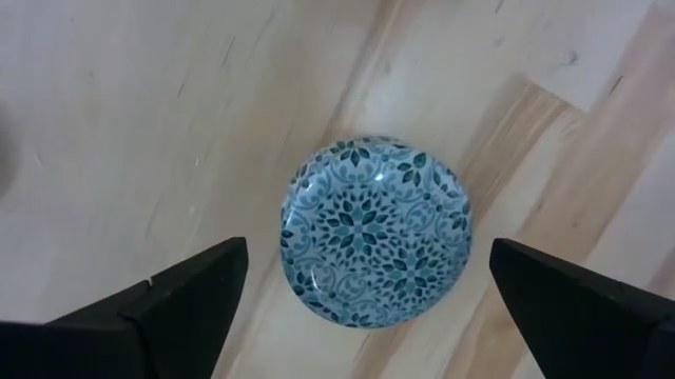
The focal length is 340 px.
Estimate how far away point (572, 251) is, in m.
0.131
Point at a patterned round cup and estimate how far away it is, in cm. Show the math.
Pixel: (375, 211)
Edge pixels: (281, 232), (470, 232)
Size in pixels = 470 − 281 = 189 px
Physical size ≈ 5.7 cm
Distance = focal length × physical size ÷ size in pixels = 340 × 5.7 ÷ 189 = 10.3 cm
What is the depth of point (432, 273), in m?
0.104
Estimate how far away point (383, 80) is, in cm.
10.7
